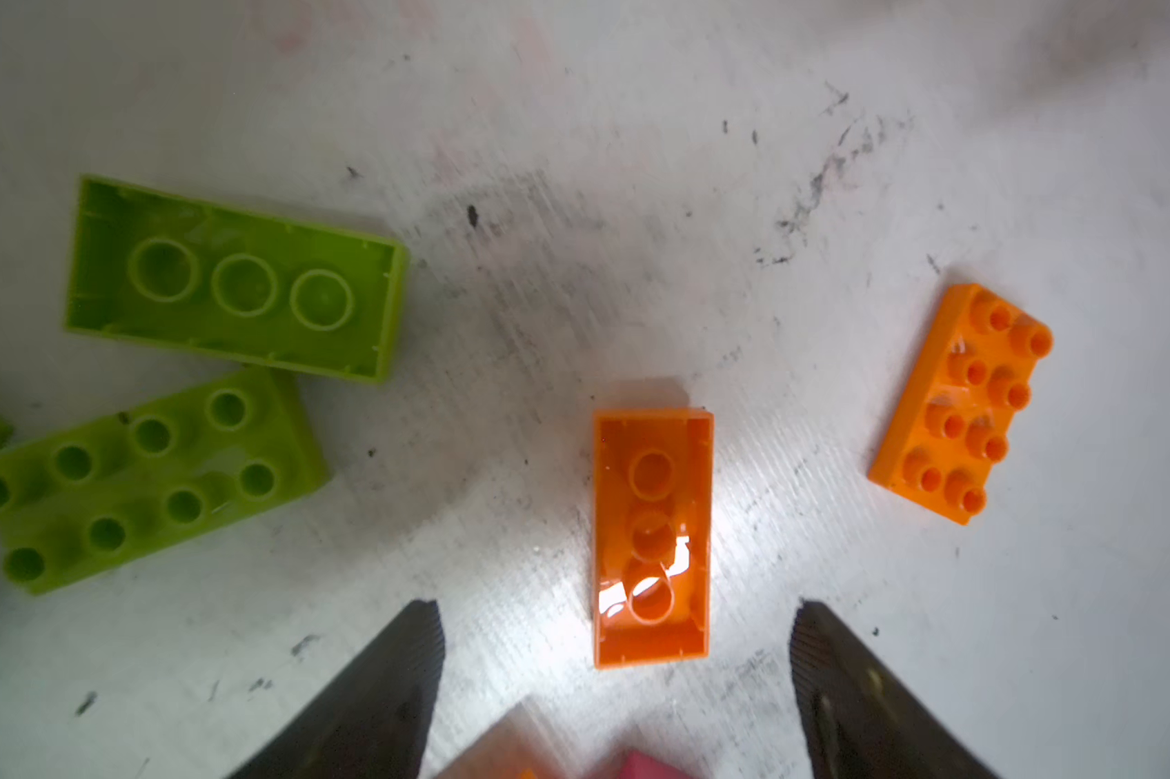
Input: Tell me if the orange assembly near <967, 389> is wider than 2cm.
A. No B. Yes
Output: B
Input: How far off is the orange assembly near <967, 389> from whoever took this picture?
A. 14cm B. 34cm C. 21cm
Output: A
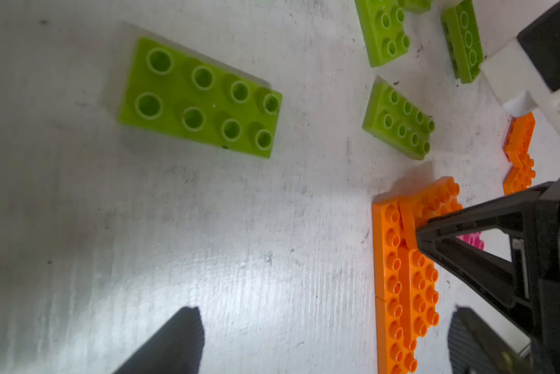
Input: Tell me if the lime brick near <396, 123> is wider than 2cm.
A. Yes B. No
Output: A
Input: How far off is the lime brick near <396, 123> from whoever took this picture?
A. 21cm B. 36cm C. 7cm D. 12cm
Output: A
